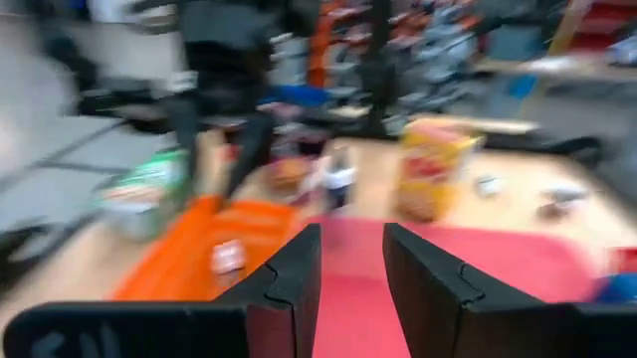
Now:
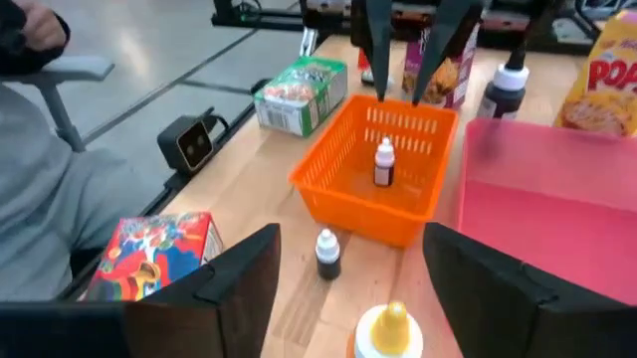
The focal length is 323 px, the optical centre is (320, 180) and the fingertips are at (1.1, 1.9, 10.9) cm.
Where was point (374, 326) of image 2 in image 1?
out of view
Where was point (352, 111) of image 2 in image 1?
[198, 215]
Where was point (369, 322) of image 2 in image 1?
out of view
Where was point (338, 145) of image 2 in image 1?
[183, 250]
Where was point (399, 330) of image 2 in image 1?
out of view
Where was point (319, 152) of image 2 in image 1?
[155, 263]
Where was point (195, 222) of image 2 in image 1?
out of view
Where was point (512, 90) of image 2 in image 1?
[336, 189]
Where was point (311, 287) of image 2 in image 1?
out of view
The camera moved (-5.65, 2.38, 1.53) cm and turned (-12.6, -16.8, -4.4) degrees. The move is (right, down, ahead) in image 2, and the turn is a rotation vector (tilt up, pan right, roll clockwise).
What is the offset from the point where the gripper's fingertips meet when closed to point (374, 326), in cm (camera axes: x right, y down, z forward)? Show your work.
Match in image 1: out of view, so can't triangulate
Estimated depth ≈ 12.7 cm
Right of the camera = (x - centre x) · depth / focal length = (374 - 320) · 12.7 / 323 = 2.1 cm
Down from the camera = (y - centre y) · depth / focal length = (326 - 180) · 12.7 / 323 = 5.7 cm
Offset = (right, down, depth) - fingertips = (2.1, 5.7, 12.7) - (1.1, 1.9, 10.9) = (1.0, 3.8, 1.8) cm
Would closing now pinch that exact spot? no
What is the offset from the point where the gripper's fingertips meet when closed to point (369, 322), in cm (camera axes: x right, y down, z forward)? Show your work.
Match in image 1: out of view, so can't triangulate
Estimated depth ≈ 13.3 cm
Right of the camera = (x - centre x) · depth / focal length = (369 - 320) · 13.3 / 323 = 2.0 cm
Down from the camera = (y - centre y) · depth / focal length = (322 - 180) · 13.3 / 323 = 5.8 cm
Offset = (right, down, depth) - fingertips = (2.0, 5.8, 13.3) - (1.1, 1.9, 10.9) = (0.9, 3.9, 2.4) cm
Would closing now pinch that exact spot? no
